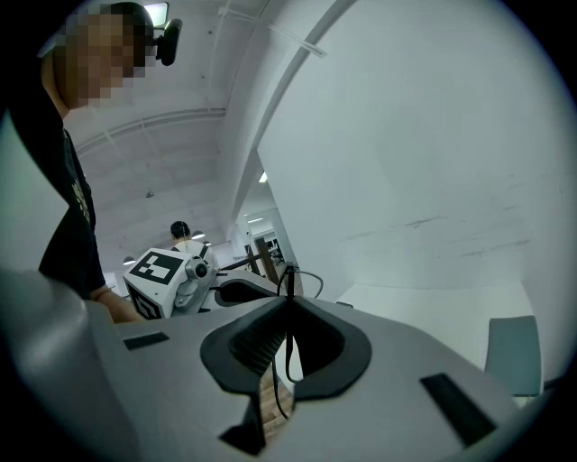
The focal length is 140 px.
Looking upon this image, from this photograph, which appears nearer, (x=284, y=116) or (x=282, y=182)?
(x=284, y=116)

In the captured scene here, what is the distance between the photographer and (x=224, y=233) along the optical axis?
577.6 cm

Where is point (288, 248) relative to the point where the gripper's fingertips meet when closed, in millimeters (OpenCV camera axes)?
(-66, 710, 5226)

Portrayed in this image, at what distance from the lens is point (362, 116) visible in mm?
439

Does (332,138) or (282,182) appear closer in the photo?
(332,138)

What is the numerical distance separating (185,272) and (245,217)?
16.884ft

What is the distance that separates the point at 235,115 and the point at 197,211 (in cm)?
504.4

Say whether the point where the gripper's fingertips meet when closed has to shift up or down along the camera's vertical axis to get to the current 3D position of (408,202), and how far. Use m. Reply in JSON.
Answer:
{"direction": "up", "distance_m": 0.155}

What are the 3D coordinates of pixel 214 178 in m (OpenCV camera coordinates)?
(-2.597, -1.754, 4.145)

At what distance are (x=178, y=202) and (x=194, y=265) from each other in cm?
589.2

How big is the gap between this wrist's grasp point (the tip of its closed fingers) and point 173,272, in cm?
13.2

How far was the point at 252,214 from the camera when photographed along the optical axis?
5259mm

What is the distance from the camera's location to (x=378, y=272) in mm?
606

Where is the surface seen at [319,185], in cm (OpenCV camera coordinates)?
(17.8, -26.4, 78.3)

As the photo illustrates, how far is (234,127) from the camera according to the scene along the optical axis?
1609 mm

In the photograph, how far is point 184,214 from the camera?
4.84 metres

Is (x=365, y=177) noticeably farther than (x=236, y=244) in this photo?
No

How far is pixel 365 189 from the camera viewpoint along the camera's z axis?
55.8 cm

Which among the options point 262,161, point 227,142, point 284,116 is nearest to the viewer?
point 284,116

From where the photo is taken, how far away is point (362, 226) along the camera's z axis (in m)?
0.62

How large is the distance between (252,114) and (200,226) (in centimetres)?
573.9

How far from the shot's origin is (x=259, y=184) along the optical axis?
4414 millimetres

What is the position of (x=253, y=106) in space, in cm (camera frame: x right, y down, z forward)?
(-35.8, -121.4, 105.2)

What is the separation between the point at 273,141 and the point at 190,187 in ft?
14.42

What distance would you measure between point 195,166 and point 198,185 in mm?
1052

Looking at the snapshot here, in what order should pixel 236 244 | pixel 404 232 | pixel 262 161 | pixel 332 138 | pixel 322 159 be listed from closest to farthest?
pixel 404 232
pixel 332 138
pixel 322 159
pixel 262 161
pixel 236 244

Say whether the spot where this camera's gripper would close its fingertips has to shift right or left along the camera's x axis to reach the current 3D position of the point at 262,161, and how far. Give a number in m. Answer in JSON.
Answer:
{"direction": "left", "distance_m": 0.271}
